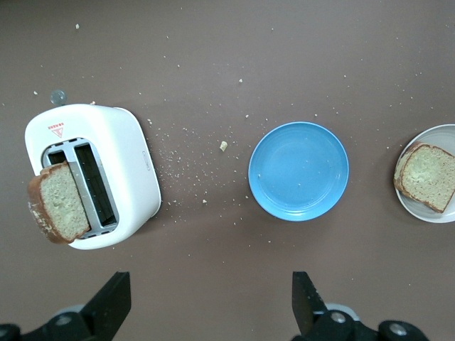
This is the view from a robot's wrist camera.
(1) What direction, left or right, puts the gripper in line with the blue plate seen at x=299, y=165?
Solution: right
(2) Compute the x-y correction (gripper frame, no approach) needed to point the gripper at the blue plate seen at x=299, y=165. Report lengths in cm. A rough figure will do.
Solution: right by 15, then up by 4
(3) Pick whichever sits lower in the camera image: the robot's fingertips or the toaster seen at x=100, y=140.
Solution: the robot's fingertips
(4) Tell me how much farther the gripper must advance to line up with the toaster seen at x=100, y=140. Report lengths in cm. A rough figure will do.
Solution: 24
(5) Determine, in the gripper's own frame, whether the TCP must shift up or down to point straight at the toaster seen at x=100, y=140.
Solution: up
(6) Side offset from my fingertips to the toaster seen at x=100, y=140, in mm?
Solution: left by 178
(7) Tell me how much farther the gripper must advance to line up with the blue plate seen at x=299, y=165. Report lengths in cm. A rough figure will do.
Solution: 40
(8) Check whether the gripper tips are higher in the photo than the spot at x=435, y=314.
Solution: yes
